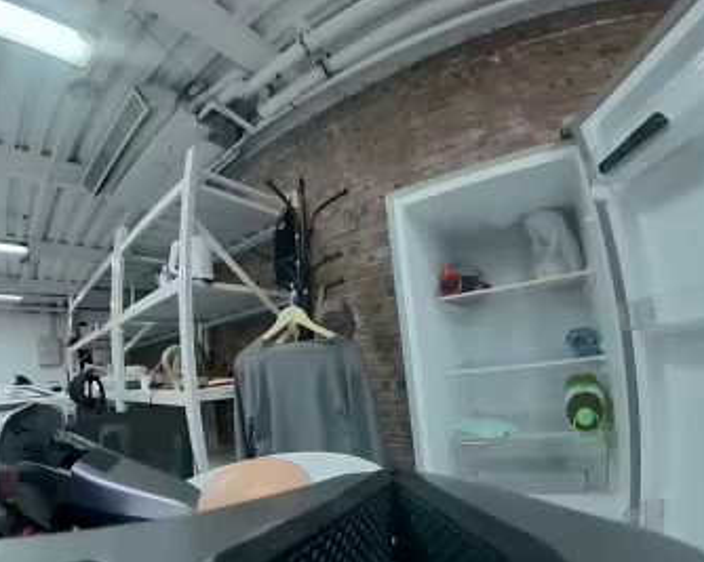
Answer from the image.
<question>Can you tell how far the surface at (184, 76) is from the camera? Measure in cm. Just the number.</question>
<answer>176</answer>
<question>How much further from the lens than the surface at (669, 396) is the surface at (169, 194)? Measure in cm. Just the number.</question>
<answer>103</answer>
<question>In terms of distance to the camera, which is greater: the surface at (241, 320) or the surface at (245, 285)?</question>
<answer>surface at (241, 320)</answer>
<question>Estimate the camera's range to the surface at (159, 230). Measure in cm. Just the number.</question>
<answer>163</answer>
